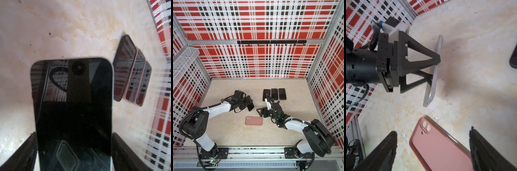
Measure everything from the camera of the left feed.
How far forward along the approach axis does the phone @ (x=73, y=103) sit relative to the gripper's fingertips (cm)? About 1 cm.
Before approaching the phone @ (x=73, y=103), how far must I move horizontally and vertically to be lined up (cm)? Left by 0 cm, up by 3 cm.
